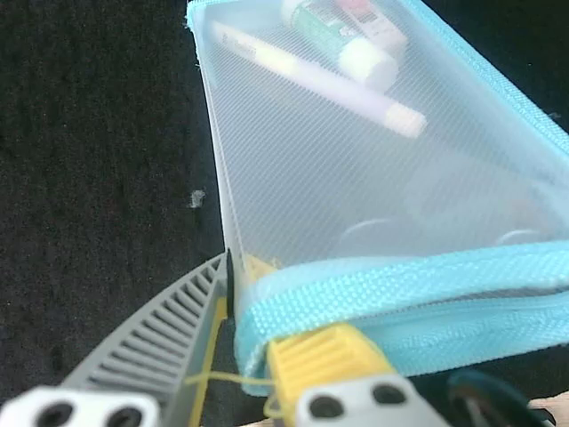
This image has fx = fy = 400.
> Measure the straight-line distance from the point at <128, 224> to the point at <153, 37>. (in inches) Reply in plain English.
Around 5.4 in.
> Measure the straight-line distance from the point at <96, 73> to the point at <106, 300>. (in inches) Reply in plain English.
Around 6.5 in.
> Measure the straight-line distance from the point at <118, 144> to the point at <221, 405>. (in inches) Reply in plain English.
Around 7.4 in.
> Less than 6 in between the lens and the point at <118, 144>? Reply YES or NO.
NO
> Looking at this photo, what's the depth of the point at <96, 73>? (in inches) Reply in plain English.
Around 11.7 in.
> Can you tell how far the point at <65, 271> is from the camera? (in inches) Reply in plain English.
It's roughly 10.6 in from the lens.
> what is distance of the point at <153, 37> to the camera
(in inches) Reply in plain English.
Close to 11.5 in.
